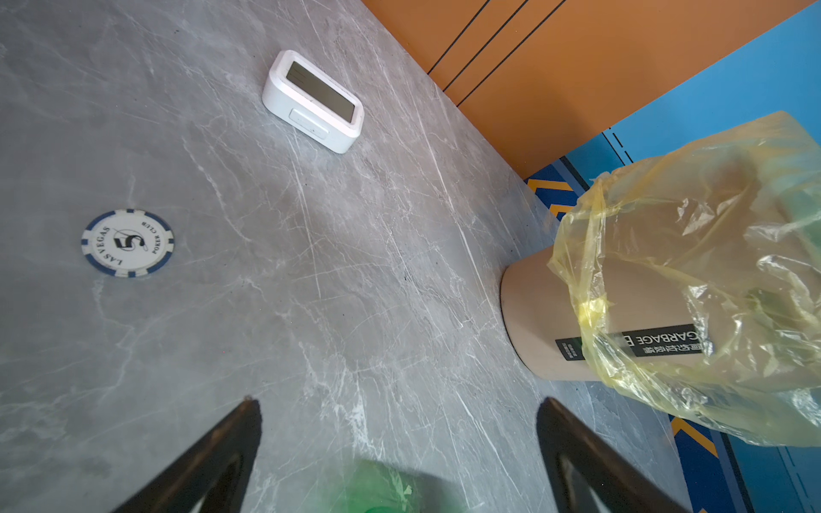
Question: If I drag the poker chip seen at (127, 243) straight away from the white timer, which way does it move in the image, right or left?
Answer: left

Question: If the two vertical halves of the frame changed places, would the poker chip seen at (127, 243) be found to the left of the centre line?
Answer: no

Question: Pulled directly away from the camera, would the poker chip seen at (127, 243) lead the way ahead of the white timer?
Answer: no

